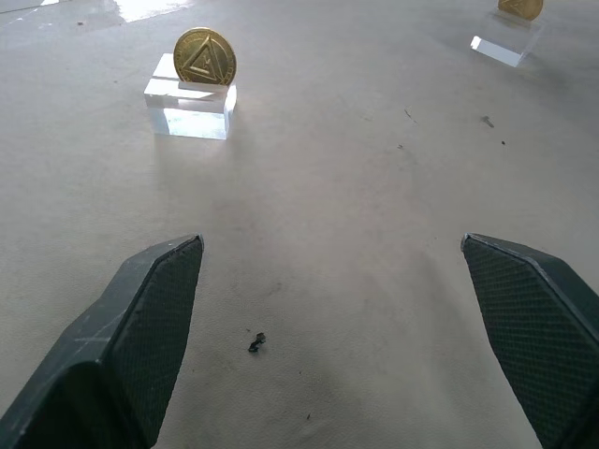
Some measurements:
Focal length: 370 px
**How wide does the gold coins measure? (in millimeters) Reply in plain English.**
Side to side, the width of the gold coins is about 25 millimeters.

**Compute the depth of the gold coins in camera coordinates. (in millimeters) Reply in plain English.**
From the lens, the gold coins is about 146 millimeters away.

